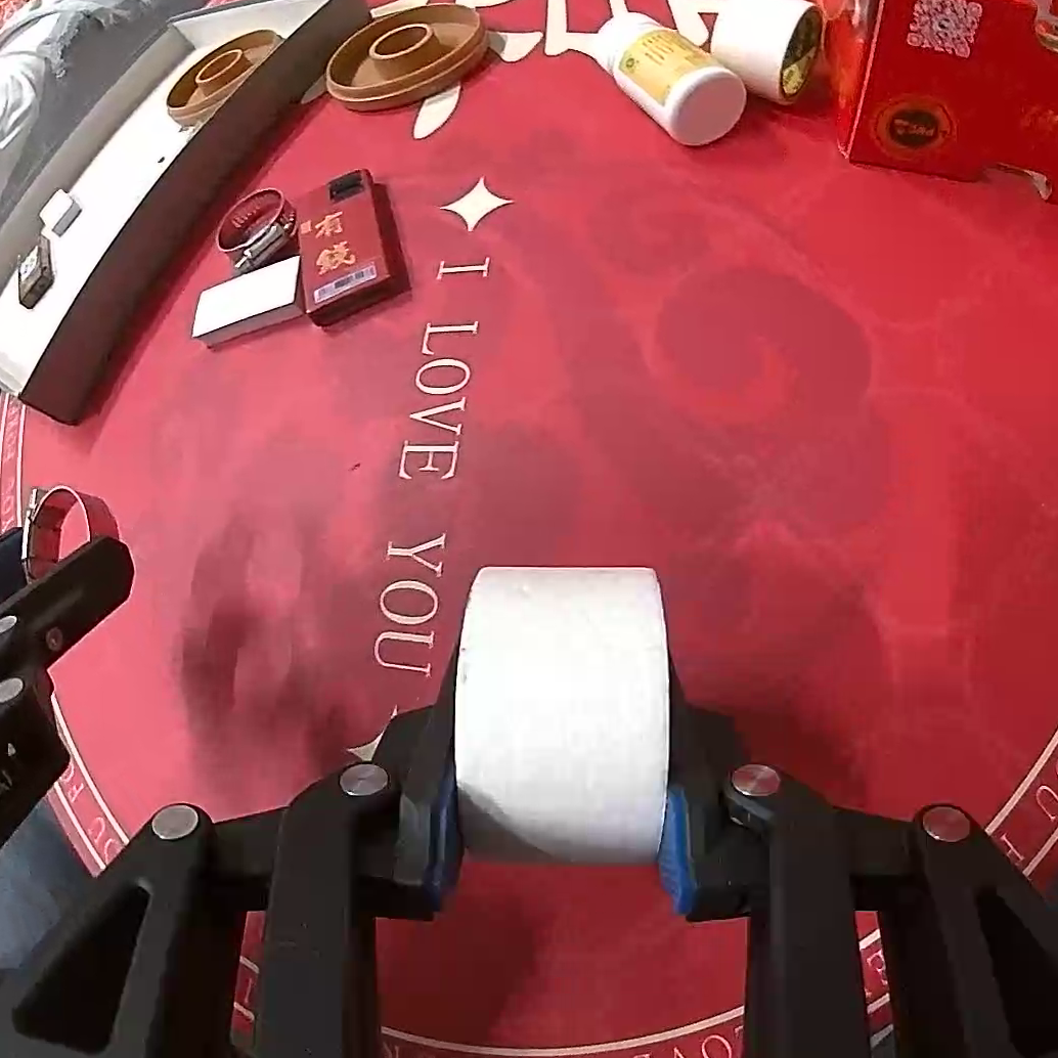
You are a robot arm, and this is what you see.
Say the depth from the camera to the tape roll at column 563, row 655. roughly 0.085 m
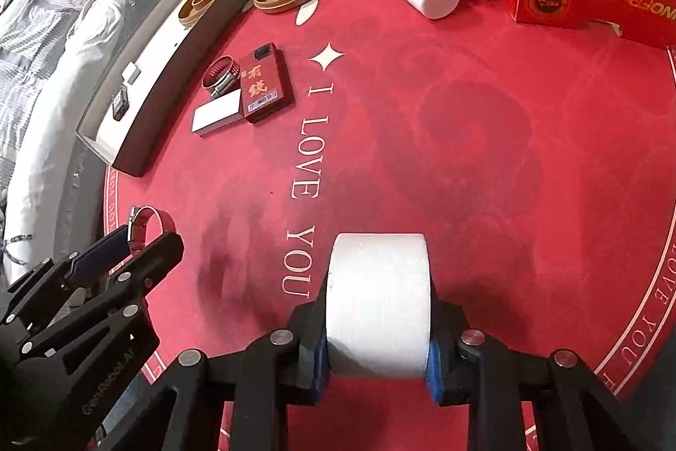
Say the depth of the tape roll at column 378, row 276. roughly 0.086 m
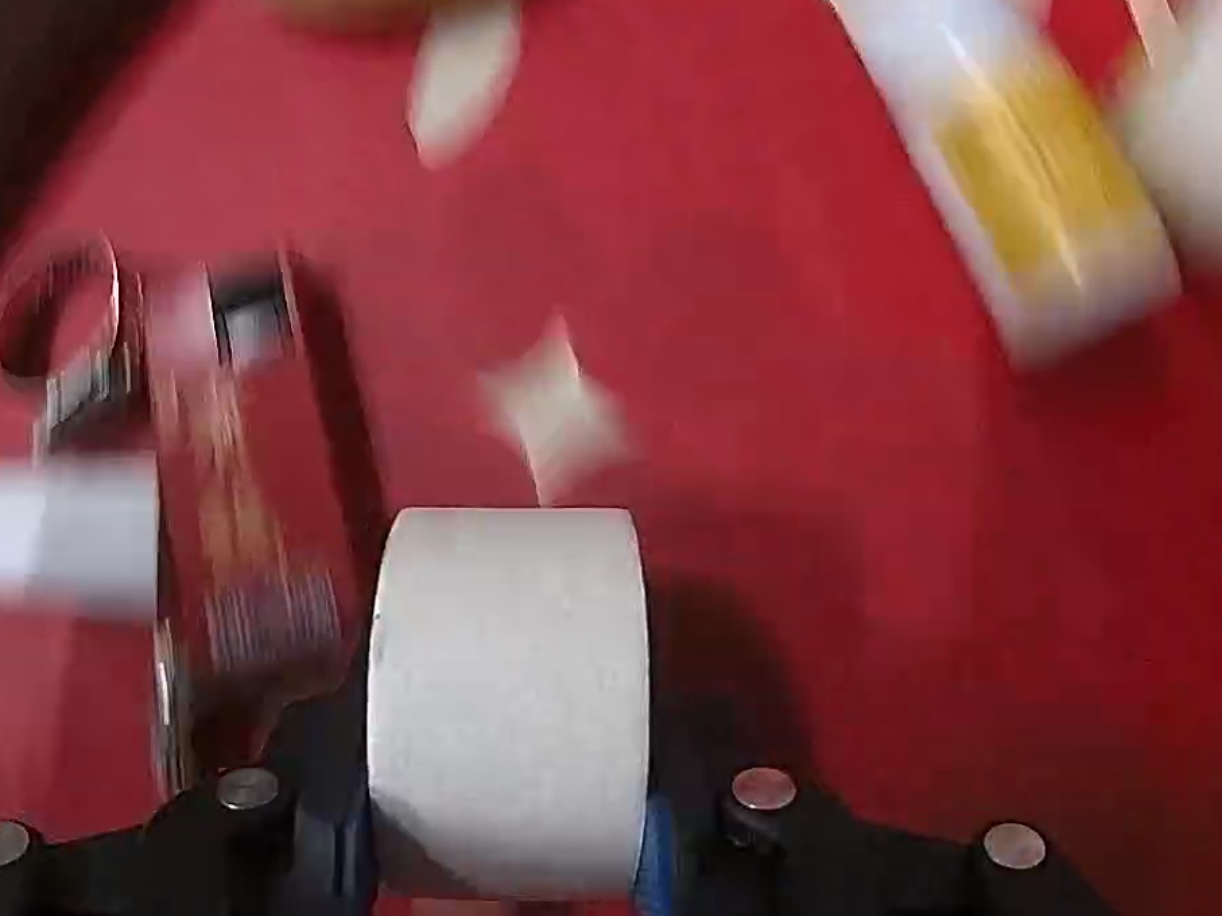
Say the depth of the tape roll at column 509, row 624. roughly 0.086 m
